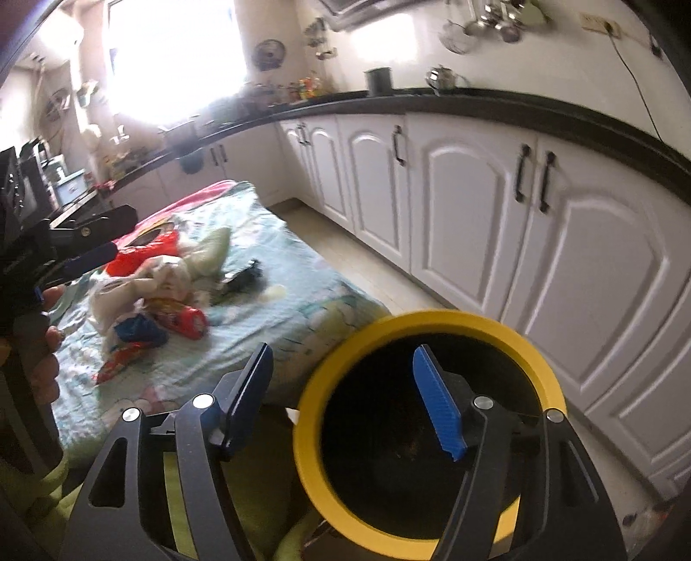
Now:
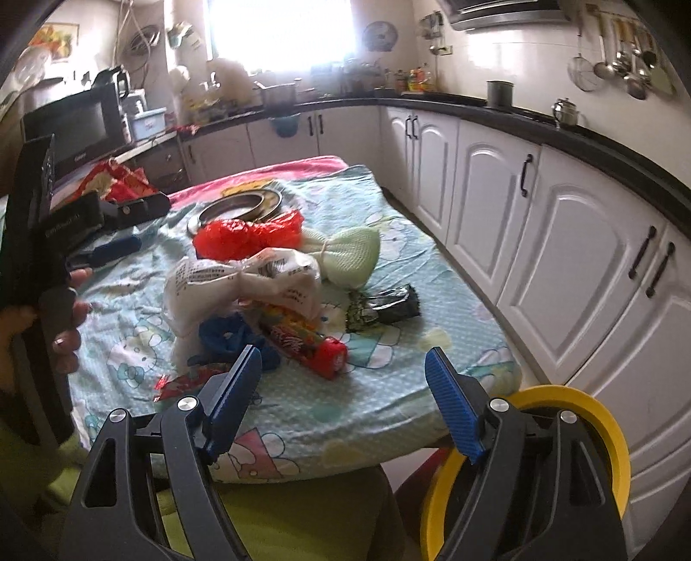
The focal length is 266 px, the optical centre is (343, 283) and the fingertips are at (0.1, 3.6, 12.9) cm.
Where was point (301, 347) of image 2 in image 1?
[173, 319]
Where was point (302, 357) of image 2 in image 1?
[176, 328]
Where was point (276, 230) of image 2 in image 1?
[157, 246]
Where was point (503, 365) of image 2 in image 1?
[337, 299]
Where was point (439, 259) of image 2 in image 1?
[287, 235]
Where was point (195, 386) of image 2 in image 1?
[115, 366]
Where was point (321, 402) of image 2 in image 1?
[191, 355]
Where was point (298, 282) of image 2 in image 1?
[167, 276]
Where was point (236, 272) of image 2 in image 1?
[130, 280]
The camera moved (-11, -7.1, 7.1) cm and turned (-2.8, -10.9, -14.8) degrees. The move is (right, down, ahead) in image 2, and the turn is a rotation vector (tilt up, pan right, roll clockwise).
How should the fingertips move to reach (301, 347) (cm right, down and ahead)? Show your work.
Match in image 1: (173, 319)
Lens distortion: large, but it mostly cancels out here
Without the rotation = (173, 319) rotated by (2.8, 10.9, 14.8) degrees = (235, 269)
Disparity in y = 269 - 347 = -78 px
Pixels from centre = 269 - 283 = -14 px
Depth = (focal length * move down - pixels from centre * move ahead) / disparity = (266 * (-7.1) - (-14) * 7.1) / (-78) = (-1888.6 - (-99.4)) / (-78) = -1789.2 / (-78) = 22.9 cm
Right of the camera ~ -3.7 cm
Down from the camera ~ 5.7 cm
Offset = (right, down, depth) - fingertips = (-3.7, 5.7, 22.9) - (0.1, 3.6, 12.9) = (-3.8, 2.1, 10.0) cm
Would closing now pinch that exact spot? no
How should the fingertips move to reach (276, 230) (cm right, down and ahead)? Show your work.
Match in image 1: (157, 246)
Lens distortion: too large to triangulate
Estimated depth ~ 28.3 cm
Right of the camera ~ -7.4 cm
Down from the camera ~ -5.9 cm
Offset = (right, down, depth) - fingertips = (-7.4, -5.9, 28.3) - (0.1, 3.6, 12.9) = (-7.5, -9.5, 15.4) cm
Would closing now pinch that exact spot? no
